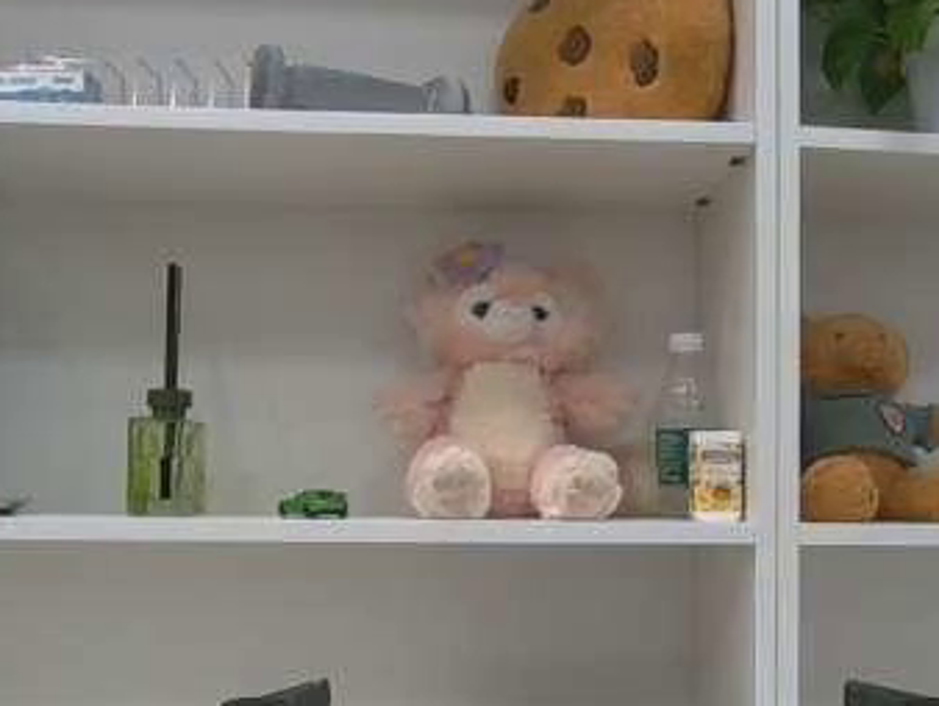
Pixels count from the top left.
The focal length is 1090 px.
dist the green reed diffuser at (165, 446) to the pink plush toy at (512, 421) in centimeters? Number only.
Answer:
31.6
